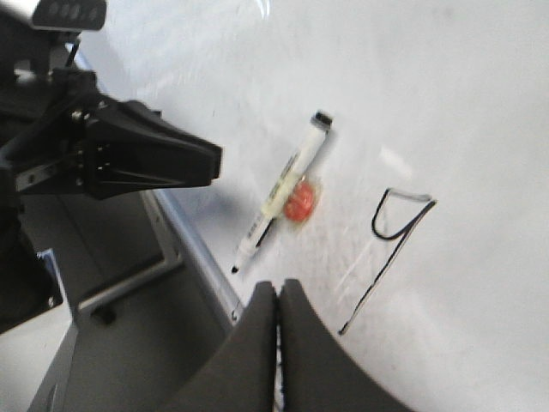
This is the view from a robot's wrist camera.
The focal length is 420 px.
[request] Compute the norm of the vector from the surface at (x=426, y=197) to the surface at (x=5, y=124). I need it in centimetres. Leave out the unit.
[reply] 24.7
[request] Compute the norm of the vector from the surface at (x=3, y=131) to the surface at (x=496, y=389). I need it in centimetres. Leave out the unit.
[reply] 30.0
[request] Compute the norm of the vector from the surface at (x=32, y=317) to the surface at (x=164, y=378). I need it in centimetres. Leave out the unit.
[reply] 89.5
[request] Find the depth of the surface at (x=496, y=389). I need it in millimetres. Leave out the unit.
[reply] 213
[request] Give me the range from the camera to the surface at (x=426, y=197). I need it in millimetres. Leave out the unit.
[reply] 251
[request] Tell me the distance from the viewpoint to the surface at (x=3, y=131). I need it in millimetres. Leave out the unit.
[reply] 242
